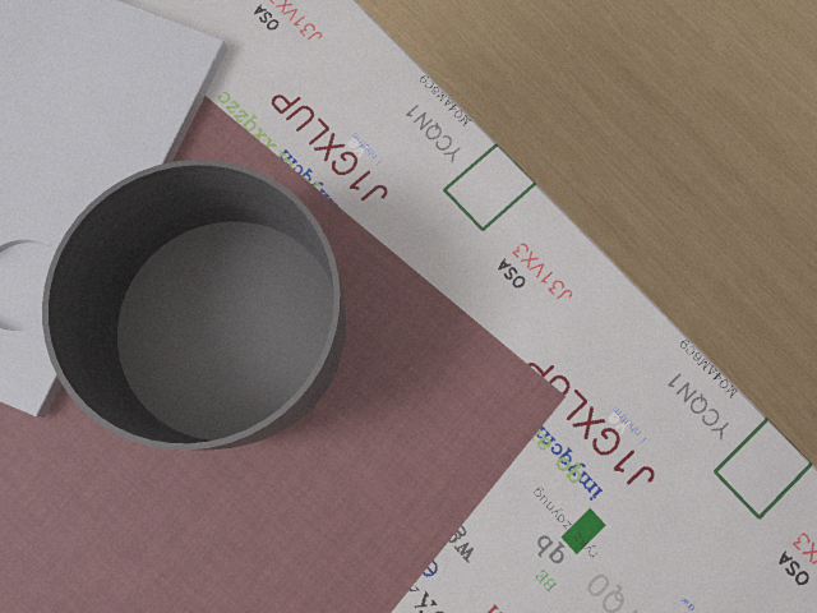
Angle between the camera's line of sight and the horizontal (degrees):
79
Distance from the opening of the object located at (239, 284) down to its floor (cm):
7
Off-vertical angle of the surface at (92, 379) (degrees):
1
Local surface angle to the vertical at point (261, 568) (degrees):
90
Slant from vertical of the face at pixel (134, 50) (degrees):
90
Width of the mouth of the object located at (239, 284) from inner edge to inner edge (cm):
12
